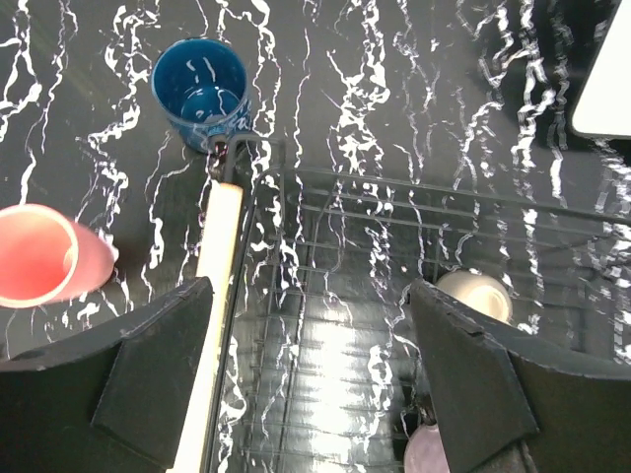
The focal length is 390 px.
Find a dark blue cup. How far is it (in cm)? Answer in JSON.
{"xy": [198, 76], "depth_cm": 39.9}
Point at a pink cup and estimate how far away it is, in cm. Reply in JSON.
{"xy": [53, 258], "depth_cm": 38.0}
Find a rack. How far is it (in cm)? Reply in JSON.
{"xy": [320, 373], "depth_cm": 40.8}
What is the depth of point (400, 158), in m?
0.45
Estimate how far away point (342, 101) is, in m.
0.45
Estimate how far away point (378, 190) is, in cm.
44.2
